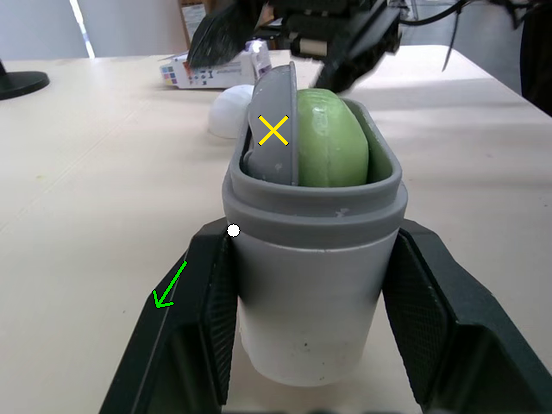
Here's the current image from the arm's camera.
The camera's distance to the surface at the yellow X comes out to 3 inches.
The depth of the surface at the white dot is 3 inches.
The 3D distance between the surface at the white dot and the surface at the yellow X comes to 1 inch.
